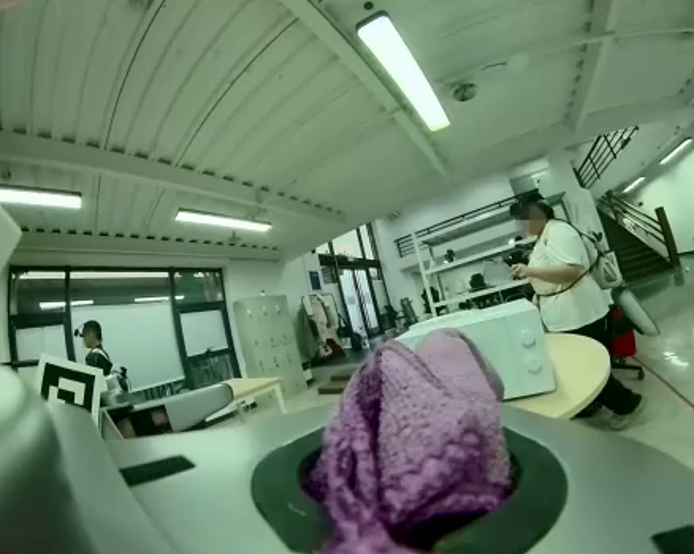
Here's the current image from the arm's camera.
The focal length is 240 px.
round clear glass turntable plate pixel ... No round clear glass turntable plate in this image
